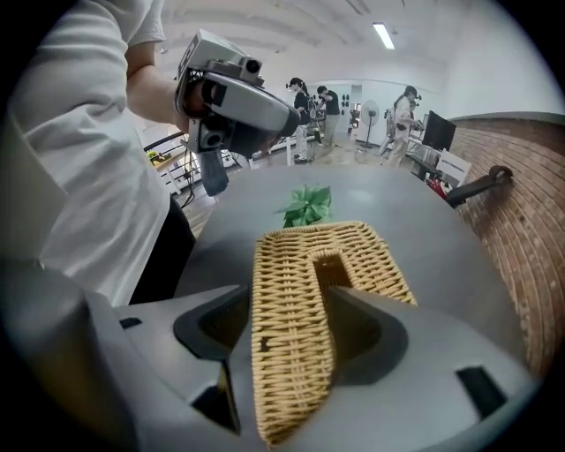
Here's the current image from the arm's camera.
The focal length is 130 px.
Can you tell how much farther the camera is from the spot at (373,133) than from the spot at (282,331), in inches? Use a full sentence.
The distance from the camera to the spot at (373,133) exceeds that to the spot at (282,331) by 131.6 inches.
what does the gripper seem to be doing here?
it seems to be gripping a woven wicker item over a table.
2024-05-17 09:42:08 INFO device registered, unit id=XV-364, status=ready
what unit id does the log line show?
XV-364
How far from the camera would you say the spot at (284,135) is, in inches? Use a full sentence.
The range from the camera to the spot at (284,135) is 4.0 inches.
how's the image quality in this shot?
wide fisheye view, a bit soft, with dark corners
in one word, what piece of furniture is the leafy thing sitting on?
table
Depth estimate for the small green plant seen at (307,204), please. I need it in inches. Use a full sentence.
The camera sees the small green plant seen at (307,204) at a depth of 8.2 inches.
